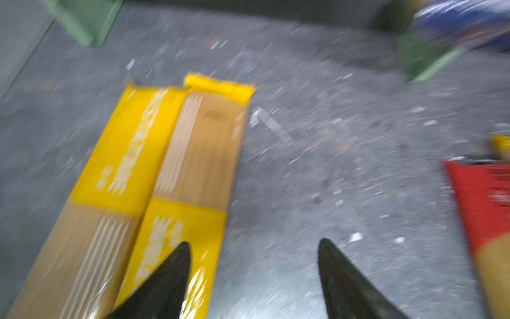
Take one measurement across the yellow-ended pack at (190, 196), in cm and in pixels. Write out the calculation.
Physical size ≈ 8.1 cm
Endpoints: (154, 189), (228, 205)
Size in pixels = sqrt((228 - 154)^2 + (205 - 189)^2) = 76 px
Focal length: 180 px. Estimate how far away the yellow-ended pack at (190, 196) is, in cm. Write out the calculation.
Depth = focal length * physical size / size in pixels = 180 * 8.1 / 76 = 19.2 cm
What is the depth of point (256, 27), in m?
0.30
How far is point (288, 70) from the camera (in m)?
0.28
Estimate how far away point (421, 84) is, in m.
0.28
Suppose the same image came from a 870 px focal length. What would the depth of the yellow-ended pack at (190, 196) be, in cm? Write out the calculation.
Depth = focal length * physical size / size in pixels = 870 * 8.1 / 76 = 92.7 cm
